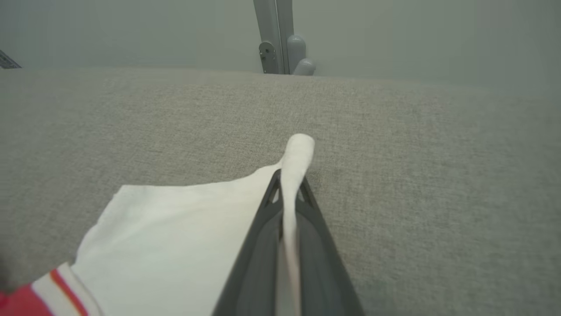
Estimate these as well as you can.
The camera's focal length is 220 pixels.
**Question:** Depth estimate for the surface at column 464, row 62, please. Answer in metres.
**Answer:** around 0.396 m

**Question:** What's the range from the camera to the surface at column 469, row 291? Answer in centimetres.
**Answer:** around 10.2 cm

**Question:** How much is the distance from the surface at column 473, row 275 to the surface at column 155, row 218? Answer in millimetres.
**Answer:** around 174 mm

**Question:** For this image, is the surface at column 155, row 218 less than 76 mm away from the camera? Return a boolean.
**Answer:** false

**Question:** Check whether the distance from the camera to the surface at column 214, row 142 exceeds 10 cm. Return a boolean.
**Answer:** true

